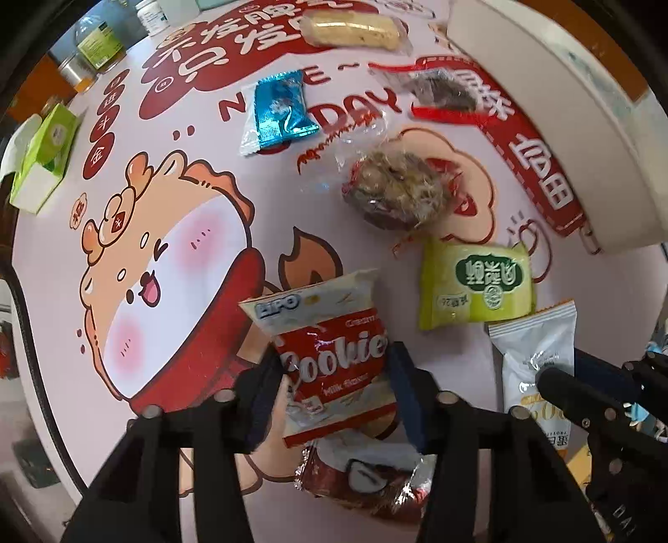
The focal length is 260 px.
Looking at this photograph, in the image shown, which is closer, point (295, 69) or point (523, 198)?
point (523, 198)

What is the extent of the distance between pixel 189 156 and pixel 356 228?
5.33 inches

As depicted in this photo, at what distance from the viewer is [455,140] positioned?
0.15 metres

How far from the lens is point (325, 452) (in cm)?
10.7

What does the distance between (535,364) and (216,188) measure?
21.2 centimetres

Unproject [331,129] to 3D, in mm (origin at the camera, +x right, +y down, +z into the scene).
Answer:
(-1, -103, 150)

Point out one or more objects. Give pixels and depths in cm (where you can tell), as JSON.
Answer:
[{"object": "green tissue box", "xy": [45, 154]}, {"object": "red foil packet", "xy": [368, 480], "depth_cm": 10.1}]

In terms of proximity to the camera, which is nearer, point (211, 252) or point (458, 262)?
point (458, 262)

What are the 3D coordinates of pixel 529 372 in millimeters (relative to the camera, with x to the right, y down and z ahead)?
(102, 46, 98)

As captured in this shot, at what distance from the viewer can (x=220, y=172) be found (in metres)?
0.15

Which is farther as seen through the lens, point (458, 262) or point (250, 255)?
point (250, 255)

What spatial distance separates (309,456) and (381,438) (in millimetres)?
41

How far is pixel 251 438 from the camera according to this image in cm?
6.6

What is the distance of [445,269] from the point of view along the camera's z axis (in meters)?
0.12

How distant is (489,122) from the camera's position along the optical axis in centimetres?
15.1

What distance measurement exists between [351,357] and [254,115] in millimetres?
161

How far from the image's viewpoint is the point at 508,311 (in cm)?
11.3

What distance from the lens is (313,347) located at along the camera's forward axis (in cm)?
10.7
